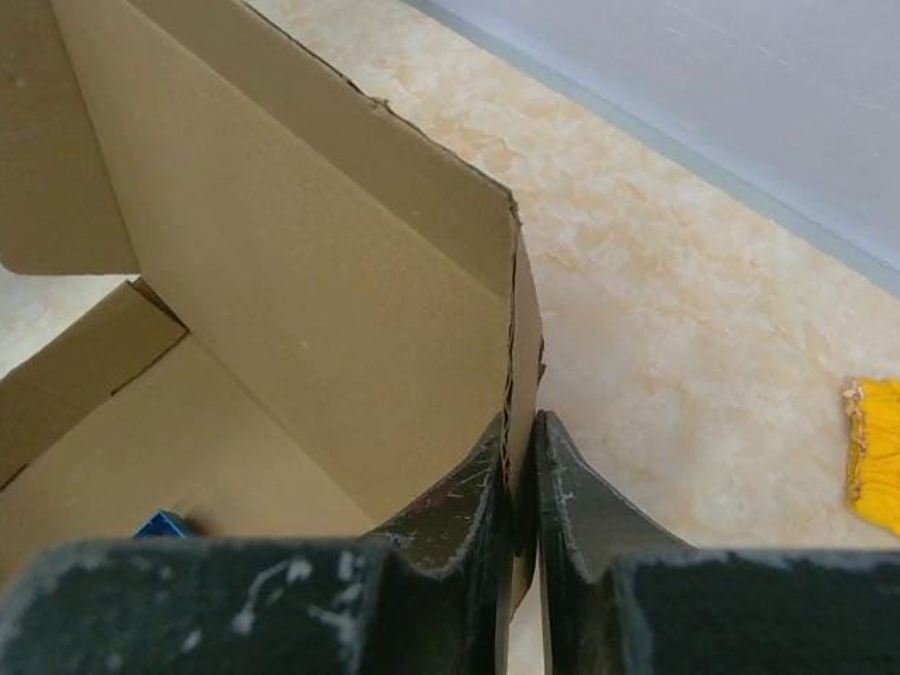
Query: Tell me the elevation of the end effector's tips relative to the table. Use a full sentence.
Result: The fingertips are 8.6 inches off the table.
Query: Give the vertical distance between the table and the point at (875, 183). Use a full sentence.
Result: Relative to the table, the height of the point at (875, 183) is 1.5 inches.
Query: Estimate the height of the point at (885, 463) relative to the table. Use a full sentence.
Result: Relative to the table, the height of the point at (885, 463) is 0.8 inches.
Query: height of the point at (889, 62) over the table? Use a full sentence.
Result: Relative to the table, the height of the point at (889, 62) is 4.5 inches.
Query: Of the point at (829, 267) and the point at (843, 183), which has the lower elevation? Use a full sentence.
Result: Of the point at (829, 267) and the point at (843, 183), the point at (829, 267) is lower.
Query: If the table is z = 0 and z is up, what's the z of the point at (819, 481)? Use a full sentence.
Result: Measured up from the table, the point at (819, 481) is at 0.0 inches.
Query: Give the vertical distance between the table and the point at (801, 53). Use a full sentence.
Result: Relative to the table, the height of the point at (801, 53) is 3.7 inches.
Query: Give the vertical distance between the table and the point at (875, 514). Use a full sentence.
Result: The point at (875, 514) is 0.6 inches above the table.
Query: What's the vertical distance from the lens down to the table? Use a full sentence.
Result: The camera is 14.2 inches above the table.
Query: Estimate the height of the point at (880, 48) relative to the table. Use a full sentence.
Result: Relative to the table, the height of the point at (880, 48) is 4.7 inches.
